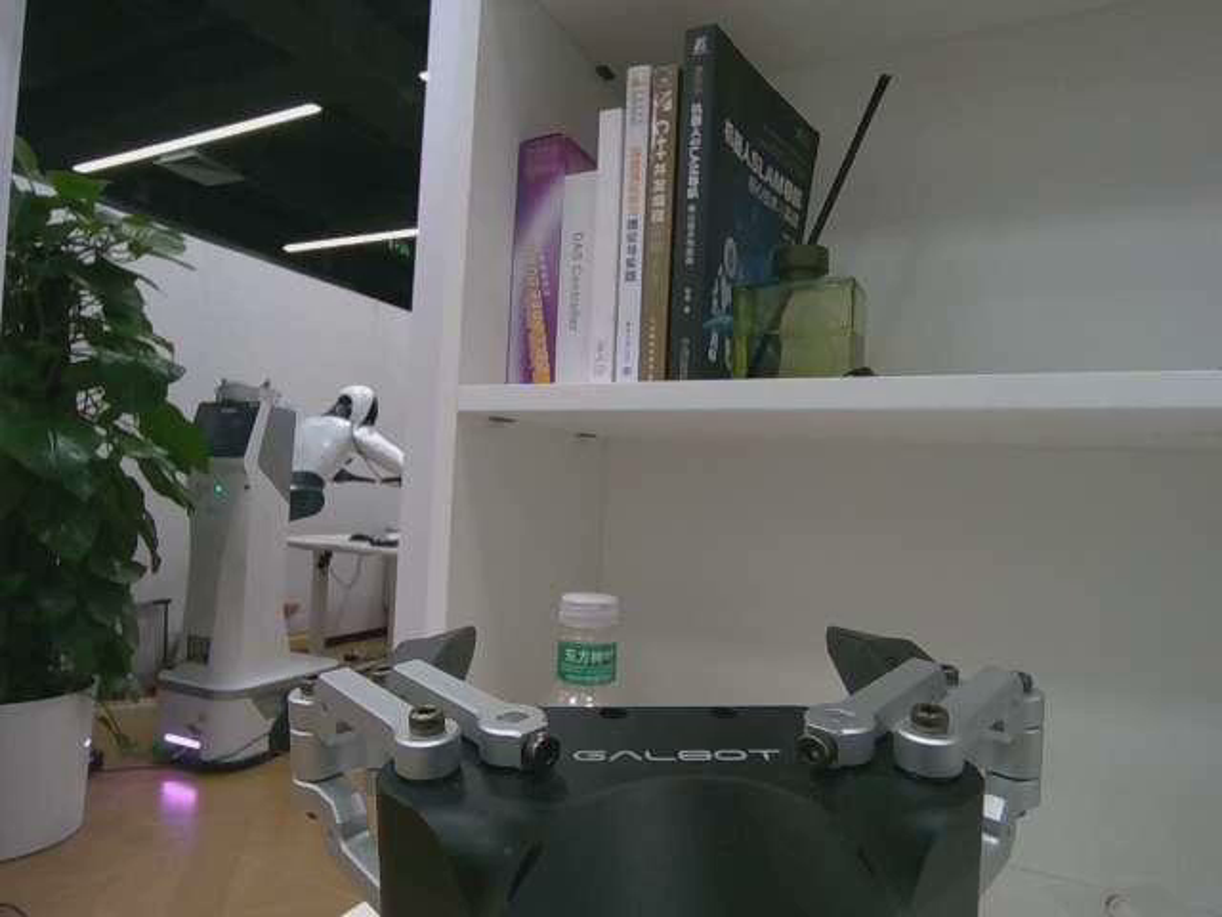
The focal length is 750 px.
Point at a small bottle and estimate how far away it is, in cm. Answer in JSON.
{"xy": [587, 640], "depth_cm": 50.1}
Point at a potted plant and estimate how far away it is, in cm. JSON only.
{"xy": [90, 421], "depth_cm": 199.6}
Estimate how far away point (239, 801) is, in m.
2.310
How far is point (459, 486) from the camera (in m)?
0.538
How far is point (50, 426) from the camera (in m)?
1.811
